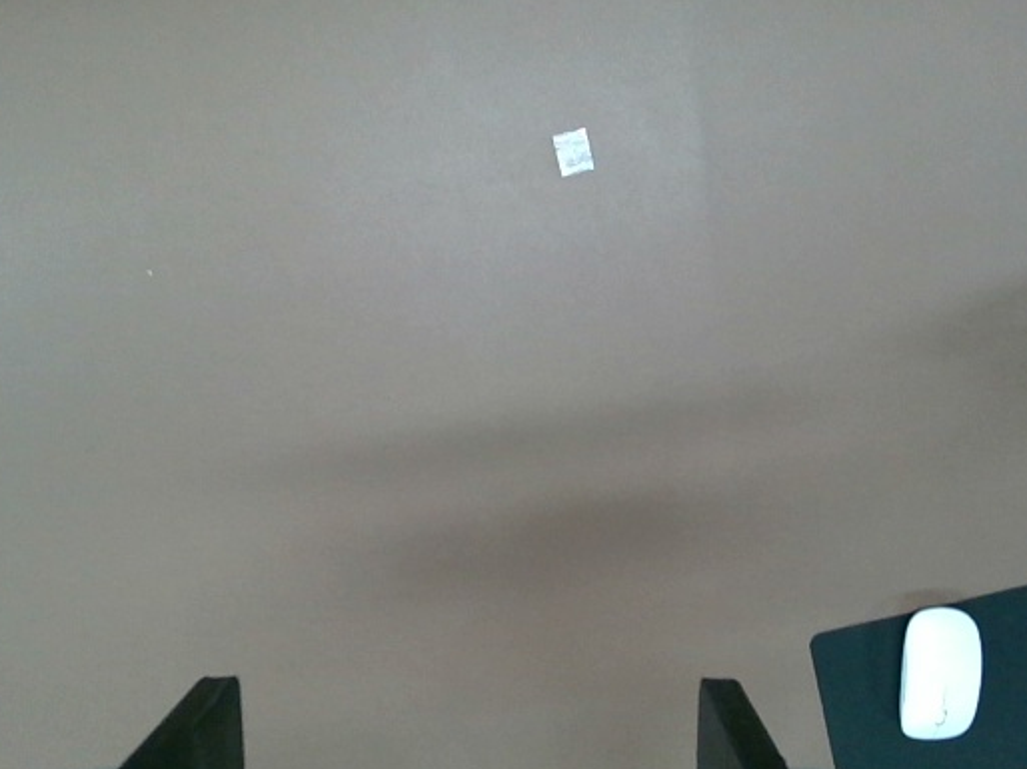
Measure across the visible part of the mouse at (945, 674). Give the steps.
Real span ≈ 6.2 cm
Edge pixels: (901, 672), (981, 676)
Apparent span = sqrt((981 - 901)^2 + (676 - 672)^2) = 80 px
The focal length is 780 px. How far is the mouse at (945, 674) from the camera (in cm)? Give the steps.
Depth = focal length * real span / apparent span = 780 * 6.2 / 80 = 60.5 cm
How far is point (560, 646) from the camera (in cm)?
62.9
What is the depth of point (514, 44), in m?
0.542
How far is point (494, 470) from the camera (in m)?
0.602
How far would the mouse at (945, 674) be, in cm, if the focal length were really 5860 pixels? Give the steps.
Depth = focal length * real span / apparent span = 5860 * 6.2 / 80 = 454.1 cm
